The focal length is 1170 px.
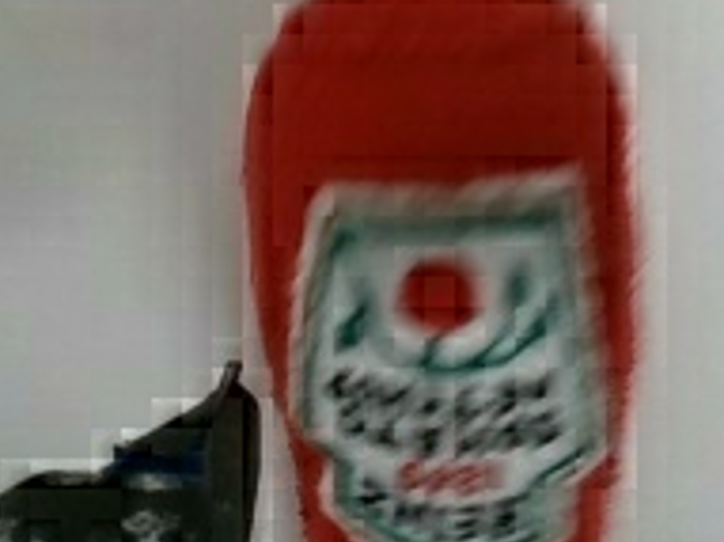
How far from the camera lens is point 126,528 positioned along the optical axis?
11.3cm

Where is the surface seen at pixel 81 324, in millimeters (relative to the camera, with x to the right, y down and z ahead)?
(-54, 10, 225)

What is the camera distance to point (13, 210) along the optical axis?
0.224 metres

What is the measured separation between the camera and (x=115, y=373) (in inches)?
8.91

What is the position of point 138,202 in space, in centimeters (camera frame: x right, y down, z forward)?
(-4.3, -1.3, 22.5)

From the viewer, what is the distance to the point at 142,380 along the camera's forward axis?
8.93 inches

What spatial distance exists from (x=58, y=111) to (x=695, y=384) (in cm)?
13.3

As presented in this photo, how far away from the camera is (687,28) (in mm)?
226

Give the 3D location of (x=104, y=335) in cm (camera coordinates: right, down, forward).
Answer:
(-5.0, 1.3, 22.6)

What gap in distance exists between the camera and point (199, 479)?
0.123 meters

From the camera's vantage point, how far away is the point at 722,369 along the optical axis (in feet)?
0.742

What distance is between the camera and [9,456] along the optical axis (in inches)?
8.85

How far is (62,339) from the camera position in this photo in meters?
0.225

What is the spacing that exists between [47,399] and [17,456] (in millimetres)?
12
